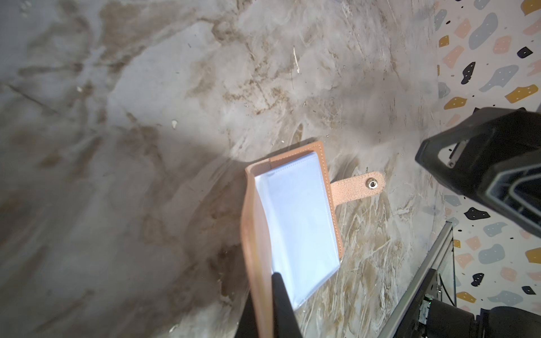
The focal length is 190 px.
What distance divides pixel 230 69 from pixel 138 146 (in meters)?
0.07

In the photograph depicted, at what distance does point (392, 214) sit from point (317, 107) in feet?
0.67

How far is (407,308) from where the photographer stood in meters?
0.30

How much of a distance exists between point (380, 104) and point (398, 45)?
116 millimetres

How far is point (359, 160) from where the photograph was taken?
0.712ft

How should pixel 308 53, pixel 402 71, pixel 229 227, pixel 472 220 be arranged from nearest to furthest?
pixel 229 227
pixel 308 53
pixel 402 71
pixel 472 220

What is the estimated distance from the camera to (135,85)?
0.288 ft

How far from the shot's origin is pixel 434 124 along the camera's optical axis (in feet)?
1.39

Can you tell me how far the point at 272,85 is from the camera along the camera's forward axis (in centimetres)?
13.8

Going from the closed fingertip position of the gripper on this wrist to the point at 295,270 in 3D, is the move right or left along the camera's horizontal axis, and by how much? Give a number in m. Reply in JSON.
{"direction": "right", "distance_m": 0.020}

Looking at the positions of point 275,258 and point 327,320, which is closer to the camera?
point 275,258

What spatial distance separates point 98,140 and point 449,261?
733 millimetres

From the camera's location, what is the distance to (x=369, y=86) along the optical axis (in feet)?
0.76

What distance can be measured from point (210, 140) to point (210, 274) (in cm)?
7.2

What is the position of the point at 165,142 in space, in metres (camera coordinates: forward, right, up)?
(0.095, -0.051, 0.015)

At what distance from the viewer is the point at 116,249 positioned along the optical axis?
0.272ft

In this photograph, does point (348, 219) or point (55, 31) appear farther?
point (348, 219)

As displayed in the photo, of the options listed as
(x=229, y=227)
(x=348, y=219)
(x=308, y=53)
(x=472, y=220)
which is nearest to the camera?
(x=229, y=227)

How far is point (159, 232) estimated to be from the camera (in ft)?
0.31

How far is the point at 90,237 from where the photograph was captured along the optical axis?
7.8 cm

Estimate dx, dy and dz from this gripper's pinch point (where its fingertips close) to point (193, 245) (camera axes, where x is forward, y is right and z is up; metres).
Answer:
(0.008, -0.040, 0.015)

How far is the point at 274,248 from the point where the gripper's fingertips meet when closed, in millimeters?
31

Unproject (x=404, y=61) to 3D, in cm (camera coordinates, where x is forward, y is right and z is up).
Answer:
(30.9, 22.4, 17.5)

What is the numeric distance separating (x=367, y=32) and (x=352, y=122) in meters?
0.11

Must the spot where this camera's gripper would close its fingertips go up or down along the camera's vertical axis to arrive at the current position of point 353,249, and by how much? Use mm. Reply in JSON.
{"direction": "down", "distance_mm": 26}

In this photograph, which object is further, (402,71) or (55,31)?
(402,71)

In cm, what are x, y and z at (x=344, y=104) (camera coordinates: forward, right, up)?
(19.7, 8.0, 6.9)
